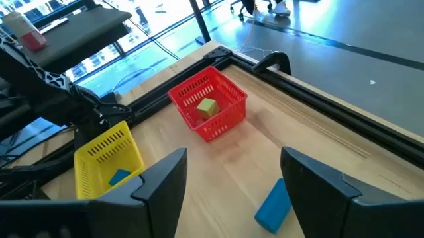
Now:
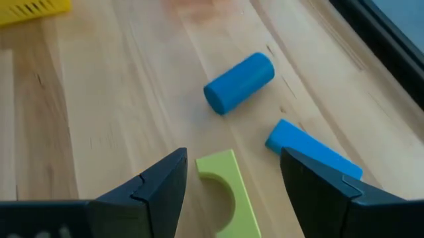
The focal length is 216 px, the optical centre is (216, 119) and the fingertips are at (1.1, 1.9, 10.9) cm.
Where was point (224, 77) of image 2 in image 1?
[267, 202]
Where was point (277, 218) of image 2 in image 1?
out of view
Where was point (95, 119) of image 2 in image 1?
out of view
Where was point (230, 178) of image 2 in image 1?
out of view
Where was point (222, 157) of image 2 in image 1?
out of view
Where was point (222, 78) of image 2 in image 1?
[266, 203]
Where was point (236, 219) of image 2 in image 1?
out of view
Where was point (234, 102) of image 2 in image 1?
[278, 223]
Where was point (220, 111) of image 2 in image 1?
[272, 231]
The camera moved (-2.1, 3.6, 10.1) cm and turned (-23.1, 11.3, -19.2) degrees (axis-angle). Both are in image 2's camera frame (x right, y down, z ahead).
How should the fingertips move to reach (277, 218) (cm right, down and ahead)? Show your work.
In image 1: out of view, so can't triangulate
Estimated depth ≈ 16.8 cm
Right of the camera = (x - centre x) * depth / focal length = (277 - 216) * 16.8 / 216 = 4.7 cm
Down from the camera = (y - centre y) * depth / focal length = (218 - 119) * 16.8 / 216 = 7.7 cm
Offset = (right, down, depth) - fingertips = (4.7, 7.7, 16.8) - (1.1, 1.9, 10.9) = (3.6, 5.8, 5.9) cm
Would the fingertips close on that exact spot? no
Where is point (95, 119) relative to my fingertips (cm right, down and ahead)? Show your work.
In image 1: out of view, so can't triangulate
Estimated depth ≈ 19.6 cm
Right of the camera ≈ -11.1 cm
Down from the camera ≈ 0.1 cm
Offset = (right, down, depth) - fingertips = (-11.1, 0.1, 19.6) - (1.1, 1.9, 10.9) = (-12.2, -1.8, 8.7) cm
Would the fingertips close on that exact spot? no
